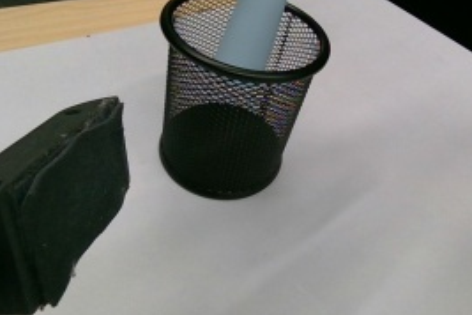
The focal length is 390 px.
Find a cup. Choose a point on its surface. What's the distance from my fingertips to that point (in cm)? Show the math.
Where the fingertips would meet: at (320, 118), depth: about 11.2 cm
Cup: at (232, 105), depth: about 18.8 cm
Forward = object depth - fingertip depth = 18.8 - 11.2 = 7.6 cm
Right of the fingertips: about -3.6 cm
Down from the fingertips: about -0.5 cm
Straight-line distance = sqrt(forward^2 + right^2 + down^2) = sqrt(7.6^2 + (-3.6)^2 + (-0.5)^2) = 8.4 cm
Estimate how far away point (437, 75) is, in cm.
42.4
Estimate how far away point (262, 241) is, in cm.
22.2
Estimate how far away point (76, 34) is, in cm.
35.5
